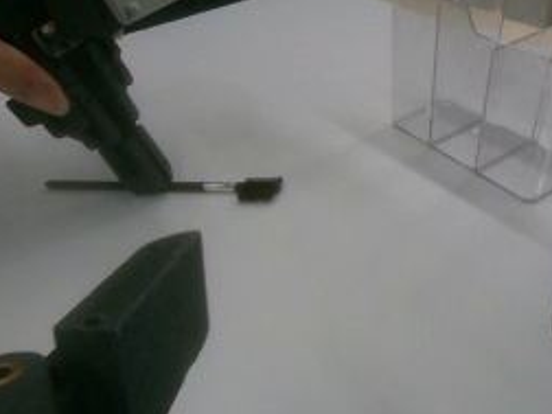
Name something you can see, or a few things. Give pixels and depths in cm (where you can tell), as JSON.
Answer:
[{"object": "brush", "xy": [250, 189], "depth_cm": 30.9}, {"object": "clear organiser", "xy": [511, 84]}]

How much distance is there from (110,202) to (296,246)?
131 mm

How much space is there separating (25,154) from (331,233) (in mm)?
248

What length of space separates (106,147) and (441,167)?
0.208 m

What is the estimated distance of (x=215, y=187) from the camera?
1.044 feet

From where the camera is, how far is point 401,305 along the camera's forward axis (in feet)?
0.743

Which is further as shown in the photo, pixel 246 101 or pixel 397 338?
pixel 246 101

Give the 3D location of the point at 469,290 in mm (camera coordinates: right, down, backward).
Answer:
(97, 42, -227)

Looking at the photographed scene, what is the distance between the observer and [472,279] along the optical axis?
9.11 inches

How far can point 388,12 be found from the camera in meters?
0.534

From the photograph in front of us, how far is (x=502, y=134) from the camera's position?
0.262 metres

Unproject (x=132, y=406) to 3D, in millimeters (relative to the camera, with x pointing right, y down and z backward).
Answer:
(-20, 28, -69)

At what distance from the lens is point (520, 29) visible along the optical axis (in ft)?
0.954

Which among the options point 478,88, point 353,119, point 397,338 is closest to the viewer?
point 397,338

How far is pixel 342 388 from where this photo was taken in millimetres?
198

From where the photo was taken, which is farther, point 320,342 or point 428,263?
point 428,263

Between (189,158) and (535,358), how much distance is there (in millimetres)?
254

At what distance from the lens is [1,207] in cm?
33.3
